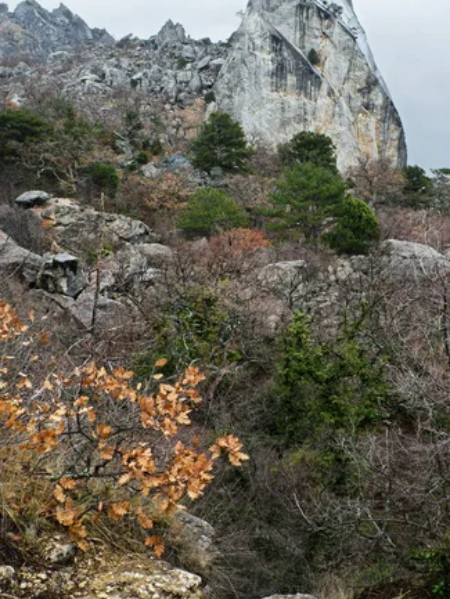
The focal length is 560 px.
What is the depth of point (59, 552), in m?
2.90
